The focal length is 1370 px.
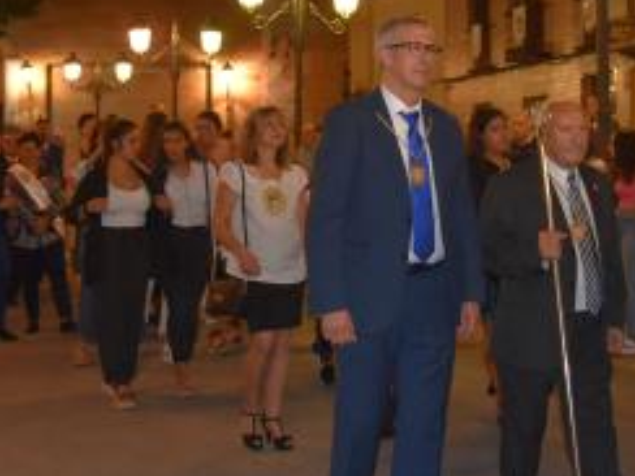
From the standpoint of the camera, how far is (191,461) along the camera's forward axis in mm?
7533

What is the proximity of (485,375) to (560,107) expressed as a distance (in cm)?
450

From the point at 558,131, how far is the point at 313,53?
40.4 metres

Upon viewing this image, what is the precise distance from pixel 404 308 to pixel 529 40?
2586cm

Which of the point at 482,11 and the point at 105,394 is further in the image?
the point at 482,11

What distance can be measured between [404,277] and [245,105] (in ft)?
128

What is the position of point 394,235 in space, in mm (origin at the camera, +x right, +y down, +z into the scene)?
(300, -11, 5366)

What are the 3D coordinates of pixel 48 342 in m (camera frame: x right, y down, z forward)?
(-2.39, 0.92, 12.38)

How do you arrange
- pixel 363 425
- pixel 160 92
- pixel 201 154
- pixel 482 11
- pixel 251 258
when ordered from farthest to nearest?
pixel 160 92, pixel 482 11, pixel 201 154, pixel 251 258, pixel 363 425

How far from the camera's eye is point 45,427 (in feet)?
27.9

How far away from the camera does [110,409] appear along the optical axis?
9100 millimetres

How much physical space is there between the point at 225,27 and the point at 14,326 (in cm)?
3401

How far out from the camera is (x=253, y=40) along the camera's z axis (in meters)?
46.1

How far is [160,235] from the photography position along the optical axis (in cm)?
982

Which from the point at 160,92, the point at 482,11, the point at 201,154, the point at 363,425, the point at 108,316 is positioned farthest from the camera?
the point at 160,92

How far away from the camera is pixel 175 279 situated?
9836 millimetres

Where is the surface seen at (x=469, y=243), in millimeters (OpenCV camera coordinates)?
(620, 20, 5590)

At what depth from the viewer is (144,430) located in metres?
8.42

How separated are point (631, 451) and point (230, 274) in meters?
2.75

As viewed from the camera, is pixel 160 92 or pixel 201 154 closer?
pixel 201 154

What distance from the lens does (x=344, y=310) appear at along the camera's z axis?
5316 mm

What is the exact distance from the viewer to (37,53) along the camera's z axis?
46.5 meters

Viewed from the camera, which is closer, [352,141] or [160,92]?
[352,141]
